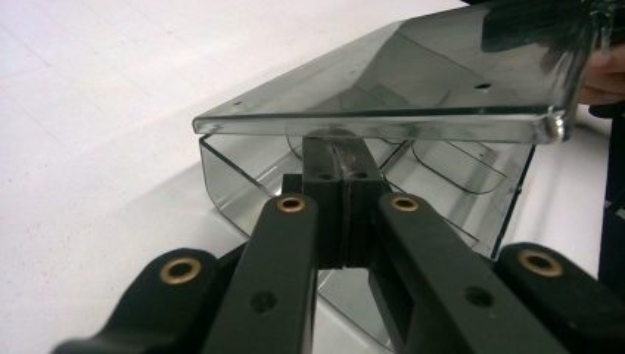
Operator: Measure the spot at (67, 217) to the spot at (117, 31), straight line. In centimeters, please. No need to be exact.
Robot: 17 cm.
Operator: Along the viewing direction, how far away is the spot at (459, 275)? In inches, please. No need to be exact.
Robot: 2 in.
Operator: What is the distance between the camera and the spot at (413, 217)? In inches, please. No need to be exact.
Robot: 3 in.
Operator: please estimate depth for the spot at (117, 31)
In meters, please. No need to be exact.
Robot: 0.25 m.
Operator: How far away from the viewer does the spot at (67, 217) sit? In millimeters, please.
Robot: 146 mm.
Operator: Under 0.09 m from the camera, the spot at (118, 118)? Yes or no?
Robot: No.
